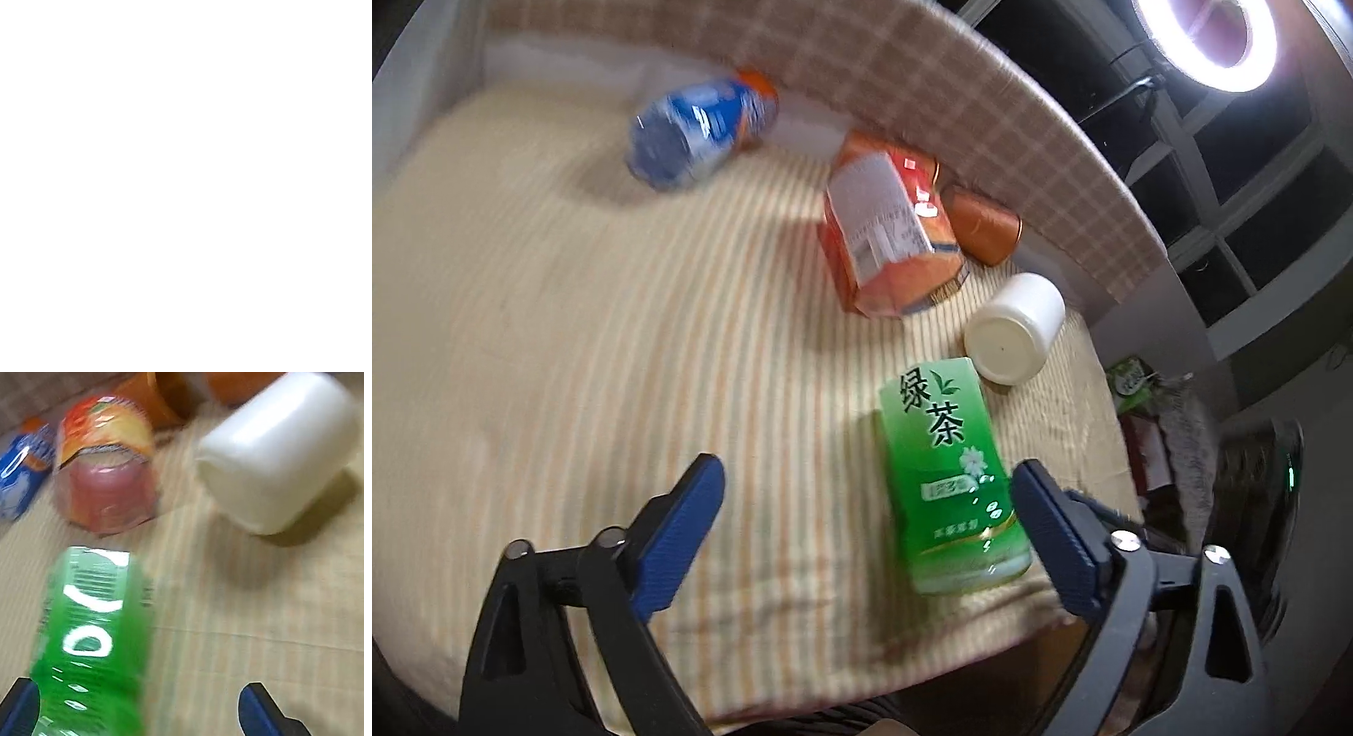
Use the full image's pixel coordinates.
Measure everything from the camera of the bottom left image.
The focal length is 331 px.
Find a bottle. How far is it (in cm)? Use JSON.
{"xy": [92, 657], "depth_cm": 15.6}
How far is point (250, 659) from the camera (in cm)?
16.5
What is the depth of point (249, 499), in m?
0.163
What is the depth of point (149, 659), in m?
0.194
